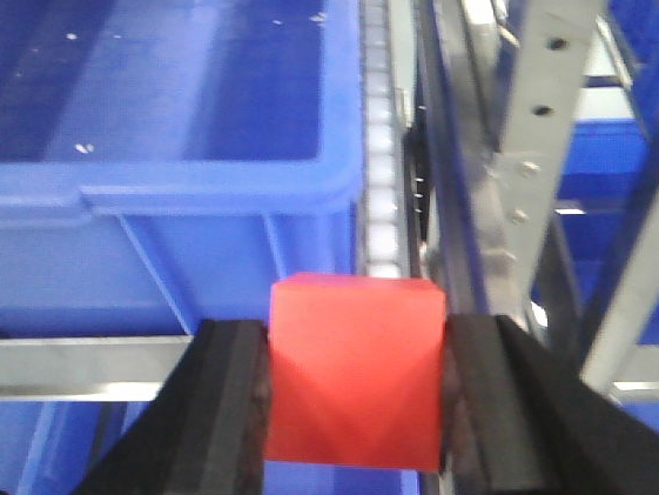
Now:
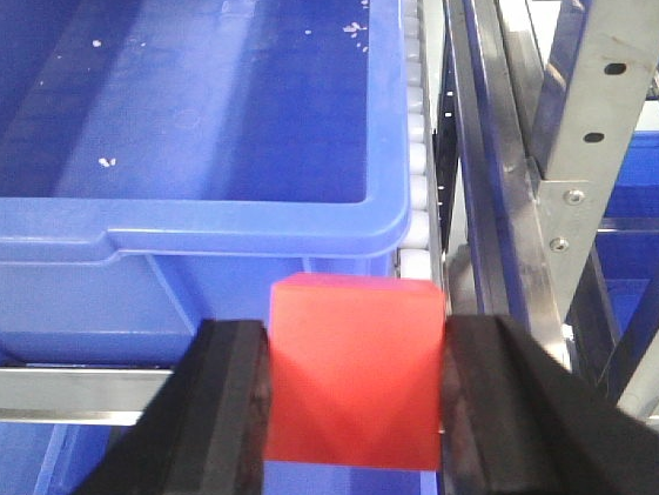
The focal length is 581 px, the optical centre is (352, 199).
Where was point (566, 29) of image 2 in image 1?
[510, 8]
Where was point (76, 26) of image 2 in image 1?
[51, 20]
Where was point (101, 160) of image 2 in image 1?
[78, 146]
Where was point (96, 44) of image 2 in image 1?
[71, 36]
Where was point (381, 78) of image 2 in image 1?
[337, 51]
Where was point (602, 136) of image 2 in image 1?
[550, 111]
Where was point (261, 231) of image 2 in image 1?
[224, 187]
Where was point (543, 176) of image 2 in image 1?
[498, 150]
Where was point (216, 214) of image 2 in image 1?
[183, 174]
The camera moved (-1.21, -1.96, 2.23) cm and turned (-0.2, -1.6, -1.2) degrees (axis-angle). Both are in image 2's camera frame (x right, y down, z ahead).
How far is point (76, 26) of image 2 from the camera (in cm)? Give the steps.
Match in image 1: (51, 20)
Lens distortion: small
With the camera's turn undone = (51, 20) rotated by (0.2, 1.6, 1.2) degrees = (75, 14)
Shift in y = 14 - 26 = -12 px
Pixels from centre = 14 - 199 = -185 px
Depth = (focal length × move down - pixels from centre × move ahead) / shift = (581 × (-1.96) - (-185) × 2.23) / (-12) = (-1138.76 - (-412.55)) / (-12) = -726.21 / (-12) = 60.5 cm
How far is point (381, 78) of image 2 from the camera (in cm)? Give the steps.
Match in image 1: (337, 51)
Lens distortion: small
With the camera's turn undone = (337, 51) rotated by (0.2, 1.6, 1.2) degrees = (356, 49)
Shift in y = 49 - 78 = -29 px
Pixels from centre = 49 - 199 = -150 px
Depth = (focal length × move down - pixels from centre × move ahead) / shift = (581 × (-1.96) - (-150) × 2.23) / (-29) = (-1138.76 - (-334.5)) / (-29) = -804.26 / (-29) = 27.7 cm
